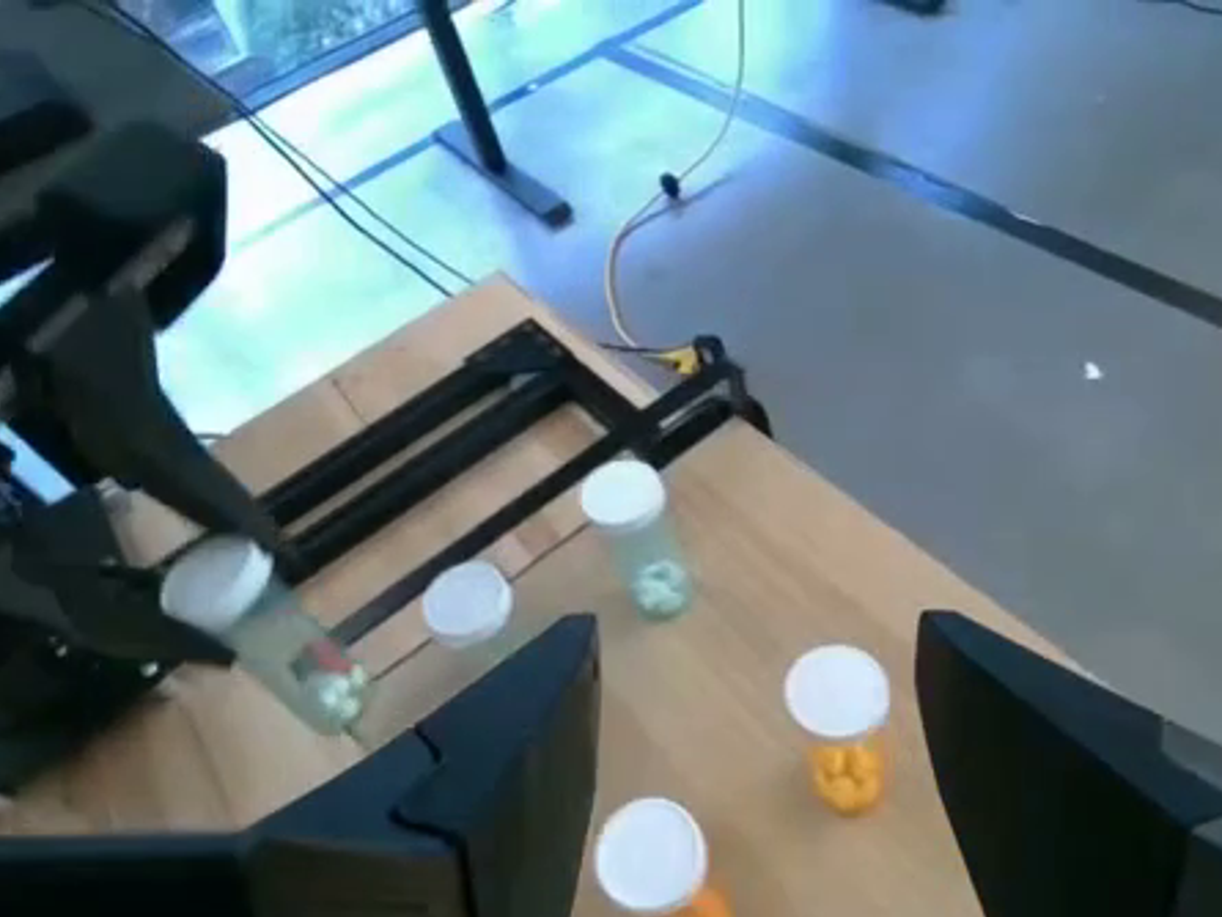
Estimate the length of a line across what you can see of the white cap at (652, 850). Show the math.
True span ≈ 2.7 cm
Edges: (652, 797), (652, 915)
Span in the image = 915 - 797 = 118 px
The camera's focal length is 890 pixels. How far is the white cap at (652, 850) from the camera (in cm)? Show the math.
Depth = focal length * true span / span in the image = 890 * 2.7 / 118 = 20.4 cm
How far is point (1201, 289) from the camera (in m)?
1.775
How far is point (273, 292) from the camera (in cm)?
246.3
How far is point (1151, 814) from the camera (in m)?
0.061
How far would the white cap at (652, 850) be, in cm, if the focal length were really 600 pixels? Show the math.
Depth = focal length * true span / span in the image = 600 * 2.7 / 118 = 13.7 cm
